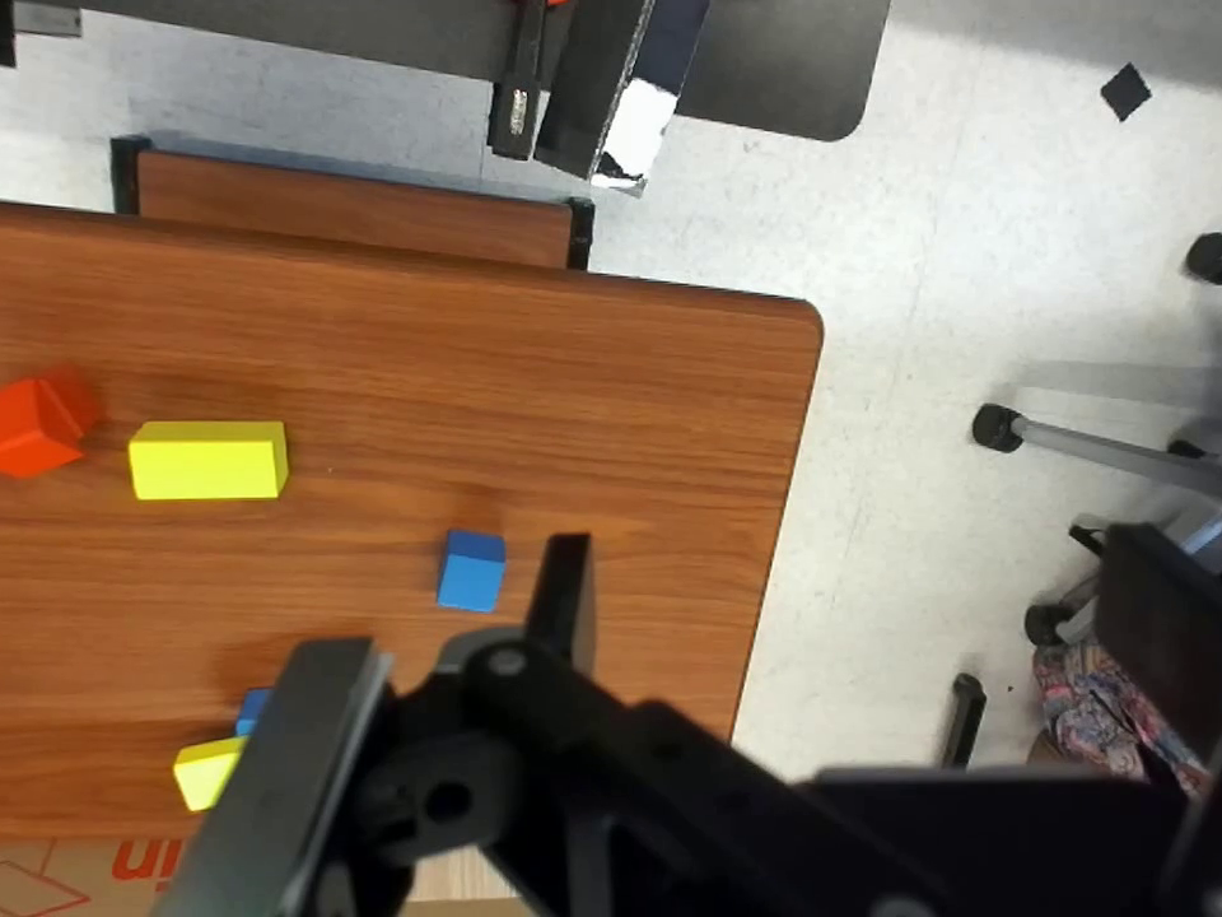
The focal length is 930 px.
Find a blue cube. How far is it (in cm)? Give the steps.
Location: (471, 575)
Endpoints: (466, 611), (479, 533)
Size in the image = √((479 − 466)² + (611 − 533)²) = 79 px
Physical size ≈ 4.0 cm
Depth = focal length × physical size ÷ size in the image = 930 × 4.0 ÷ 79 = 47.1 cm
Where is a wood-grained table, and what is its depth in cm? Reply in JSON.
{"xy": [513, 394], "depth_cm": 46.1}
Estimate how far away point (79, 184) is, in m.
1.021
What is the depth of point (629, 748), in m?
0.092
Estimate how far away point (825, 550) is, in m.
1.379
